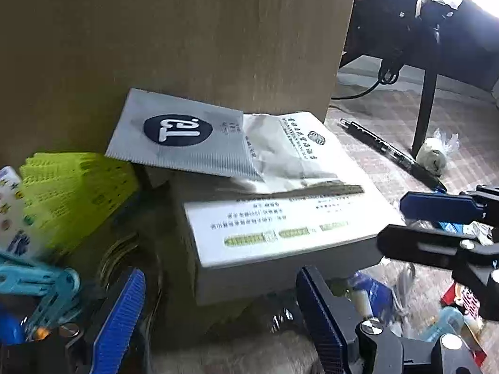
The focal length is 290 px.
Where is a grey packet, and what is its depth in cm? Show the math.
Location: (159, 130)
Edge pixels: (118, 122), (247, 148)
Apparent size = √((247 − 118)² + (148 − 122)²) = 132 px
Real size ≈ 7.2 cm
Depth = focal length × real size ÷ apparent size = 290 × 7.2 ÷ 132 = 15.8 cm
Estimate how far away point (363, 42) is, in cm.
34.0
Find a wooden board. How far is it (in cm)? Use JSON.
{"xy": [9, 6], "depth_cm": 10.6}
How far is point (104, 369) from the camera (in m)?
0.06
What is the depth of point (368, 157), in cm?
27.0
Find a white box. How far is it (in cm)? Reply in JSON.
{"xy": [249, 245], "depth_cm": 12.5}
